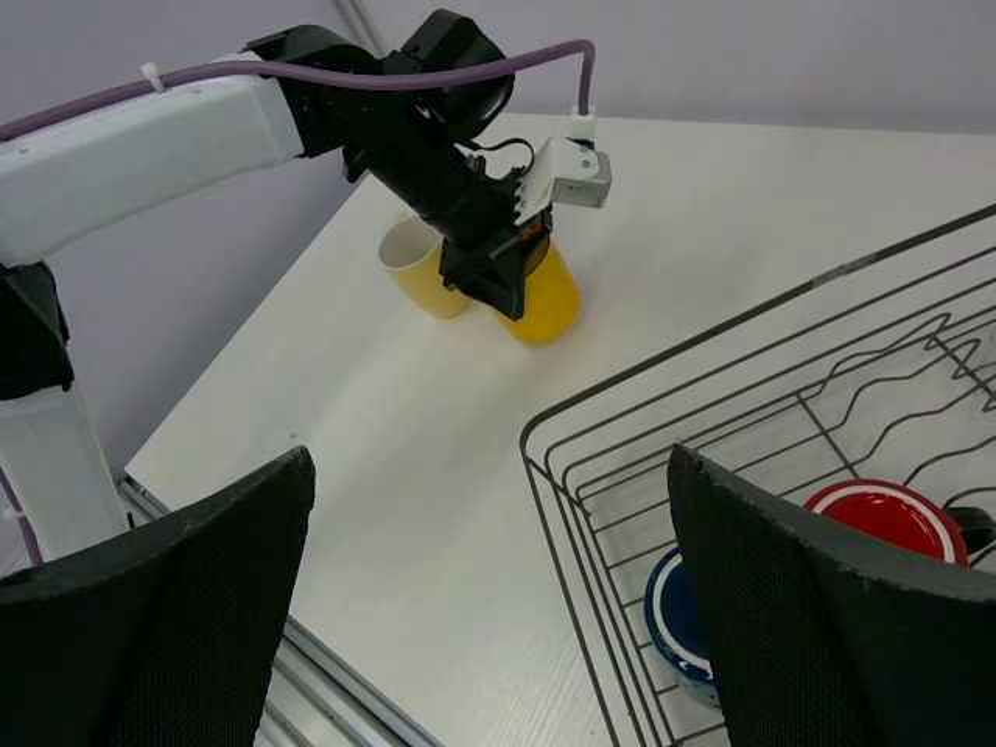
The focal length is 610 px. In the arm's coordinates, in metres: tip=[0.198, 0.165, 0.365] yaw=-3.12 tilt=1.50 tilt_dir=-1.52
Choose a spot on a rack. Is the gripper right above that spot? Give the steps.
Rack: at (623, 408)
Going straight down, the gripper lands at: (679, 684)
Gap right in the picture ≈ -0.011 m
Gap up in the picture ≈ 0.229 m
Picture right, in the arm's axes = (cos(yaw), sin(yaw)) = (cos(-3.12), sin(-3.12)) = (-1.000, -0.022)
Picture up, in the arm's axes = (-sin(yaw), cos(yaw)) = (0.022, -1.000)
Move = gap right × picture right + gap up × picture up = -0.011 × (-1.000, -0.022) + 0.229 × (0.022, -1.000) = (0.016, -0.229) m
New position = tip + move = (0.198, 0.165) + (0.016, -0.229) = (0.214, -0.064) m
Distance to move = √(0.016² + (-0.229)²) = 0.230 m
Lined up (within 0.02 m)? 0.230 ≥ 0.02, so no
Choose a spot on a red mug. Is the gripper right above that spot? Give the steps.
Red mug: at (880, 522)
Going straight down, the gripper lands at: (679, 684)
Gap right in the picture ≈ 0.130 m
Gap up in the picture ≈ 0.057 m
Picture right, in the arm's axes = (cos(yaw), sin(yaw)) = (cos(-3.12), sin(-3.12)) = (-1.000, -0.022)
Picture up, in the arm's axes = (-sin(yaw), cos(yaw)) = (0.022, -1.000)
Move = gap right × picture right + gap up × picture up = 0.130 × (-1.000, -0.022) + 0.057 × (0.022, -1.000) = (-0.129, -0.060) m
New position = tip + move = (0.198, 0.165) + (-0.129, -0.060) = (0.069, 0.105) m
Distance to move = √((-0.129)² + (-0.060)²) = 0.142 m
Lined up (within 0.02 m)? 0.142 ≥ 0.02, so no
